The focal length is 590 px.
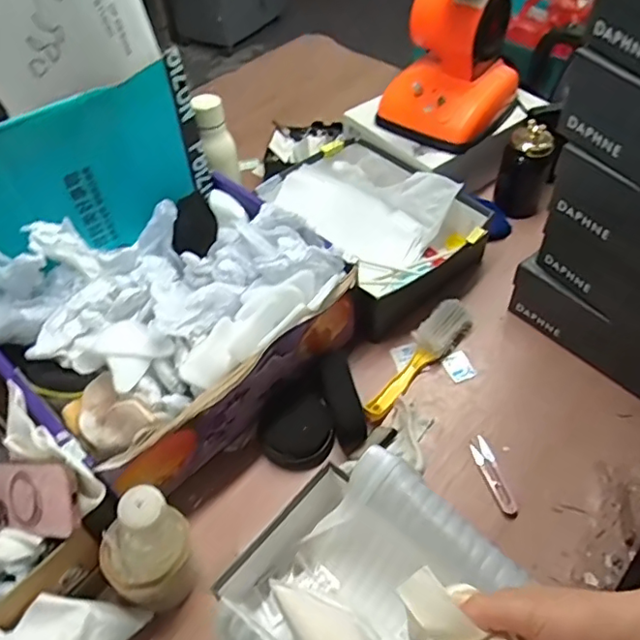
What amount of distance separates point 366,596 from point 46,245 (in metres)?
0.531

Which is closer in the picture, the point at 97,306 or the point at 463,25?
the point at 97,306

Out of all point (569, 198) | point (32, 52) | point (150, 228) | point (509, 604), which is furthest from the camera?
point (150, 228)

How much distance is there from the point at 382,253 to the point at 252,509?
485 mm

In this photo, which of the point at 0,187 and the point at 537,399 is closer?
the point at 0,187

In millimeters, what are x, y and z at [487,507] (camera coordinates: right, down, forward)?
(197, 221, 692)

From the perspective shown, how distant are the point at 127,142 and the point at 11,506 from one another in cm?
43.7

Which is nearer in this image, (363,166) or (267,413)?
(267,413)

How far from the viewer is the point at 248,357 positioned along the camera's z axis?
0.681 meters

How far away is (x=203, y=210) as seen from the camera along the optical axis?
826mm

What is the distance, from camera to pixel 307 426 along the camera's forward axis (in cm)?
73.4

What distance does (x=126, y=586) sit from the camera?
0.583 metres

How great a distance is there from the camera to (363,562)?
0.626m

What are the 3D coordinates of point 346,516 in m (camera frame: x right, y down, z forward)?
(0.028, 0.210, 0.630)

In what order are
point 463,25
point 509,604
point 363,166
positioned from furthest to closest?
1. point 363,166
2. point 463,25
3. point 509,604

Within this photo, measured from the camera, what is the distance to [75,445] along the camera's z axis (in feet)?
1.943

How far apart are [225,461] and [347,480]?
18.1 cm

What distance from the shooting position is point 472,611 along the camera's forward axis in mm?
368

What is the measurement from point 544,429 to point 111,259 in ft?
1.947

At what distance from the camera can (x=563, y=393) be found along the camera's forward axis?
0.778 m

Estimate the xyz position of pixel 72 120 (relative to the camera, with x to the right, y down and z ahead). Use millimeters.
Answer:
(-280, -225, 667)

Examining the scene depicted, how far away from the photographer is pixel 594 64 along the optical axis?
59.5cm

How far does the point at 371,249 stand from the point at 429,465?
0.403m
